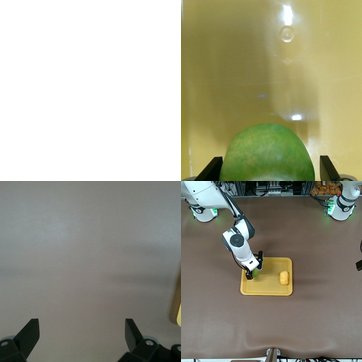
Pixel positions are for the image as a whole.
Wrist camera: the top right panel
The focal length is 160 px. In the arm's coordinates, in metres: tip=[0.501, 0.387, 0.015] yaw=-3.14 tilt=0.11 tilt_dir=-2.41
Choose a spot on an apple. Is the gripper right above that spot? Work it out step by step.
Apple: at (266, 164)
Spot straight below the gripper: (271, 159)
Offset right in the image ≈ -0.004 m
Offset up in the image ≈ 0.018 m, ignoring height (the point only appears below the landing spot because of the viewpoint)
Image right, in the arm's axes = (cos(yaw), sin(yaw)) = (cos(-3.14), sin(-3.14)) = (-1.000, -0.002)
Image up, in the arm's axes = (-sin(yaw), cos(yaw)) = (0.002, -1.000)
Move = offset right × image right + offset up × image up = -0.004 × (-1.000, -0.002) + 0.018 × (0.002, -1.000) = (0.004, -0.018) m
New position = tip + move = (0.501, 0.387) + (0.004, -0.018) = (0.505, 0.369) m
Distance to move = √(0.004² + (-0.018)²) = 0.018 m
Lined up (within 0.02 m)? 0.018 < 0.02, so yes
